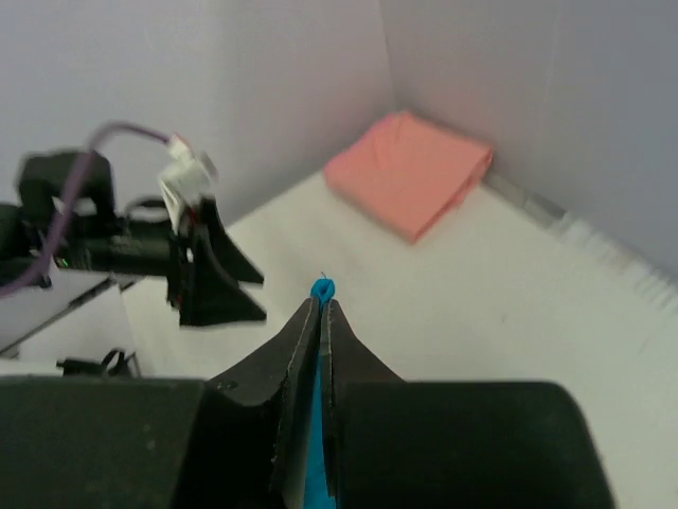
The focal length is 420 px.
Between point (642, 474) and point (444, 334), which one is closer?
point (642, 474)

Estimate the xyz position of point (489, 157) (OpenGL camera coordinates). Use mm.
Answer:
(279, 191, -765)

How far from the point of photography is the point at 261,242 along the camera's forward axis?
0.878 metres

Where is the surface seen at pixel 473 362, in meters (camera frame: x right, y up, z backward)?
(0.198, -0.150, -0.613)

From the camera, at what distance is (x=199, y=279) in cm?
41.1

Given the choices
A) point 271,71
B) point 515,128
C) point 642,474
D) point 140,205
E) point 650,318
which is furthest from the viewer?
point 271,71

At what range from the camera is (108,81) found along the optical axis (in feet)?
2.140

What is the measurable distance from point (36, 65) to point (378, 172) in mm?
598

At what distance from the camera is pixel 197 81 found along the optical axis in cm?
72.2

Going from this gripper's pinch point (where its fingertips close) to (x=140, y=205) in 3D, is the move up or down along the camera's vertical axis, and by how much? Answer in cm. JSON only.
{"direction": "up", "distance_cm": 7.6}

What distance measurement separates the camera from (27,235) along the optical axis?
1.241ft

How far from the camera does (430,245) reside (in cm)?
77.2

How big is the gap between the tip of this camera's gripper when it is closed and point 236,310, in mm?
303

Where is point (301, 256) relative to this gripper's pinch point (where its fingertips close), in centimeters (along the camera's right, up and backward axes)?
(-6.9, 2.6, -67.6)

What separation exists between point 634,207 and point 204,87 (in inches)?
27.74

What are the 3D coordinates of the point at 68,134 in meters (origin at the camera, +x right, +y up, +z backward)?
(-0.441, 0.206, -0.667)

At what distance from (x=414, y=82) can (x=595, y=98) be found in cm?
39.2

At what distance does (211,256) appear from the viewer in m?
0.407

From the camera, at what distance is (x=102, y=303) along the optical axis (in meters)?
0.861

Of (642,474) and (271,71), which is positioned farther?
(271,71)

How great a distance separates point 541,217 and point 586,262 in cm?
10.6

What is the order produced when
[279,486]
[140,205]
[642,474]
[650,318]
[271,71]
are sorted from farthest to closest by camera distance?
[271,71]
[650,318]
[642,474]
[140,205]
[279,486]

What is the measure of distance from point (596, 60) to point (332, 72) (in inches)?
19.47

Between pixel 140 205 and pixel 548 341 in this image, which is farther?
pixel 548 341

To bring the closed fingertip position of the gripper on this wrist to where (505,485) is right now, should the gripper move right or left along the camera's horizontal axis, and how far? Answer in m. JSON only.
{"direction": "right", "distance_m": 0.018}

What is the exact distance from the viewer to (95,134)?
68.9 centimetres

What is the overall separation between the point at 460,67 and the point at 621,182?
1.054 ft
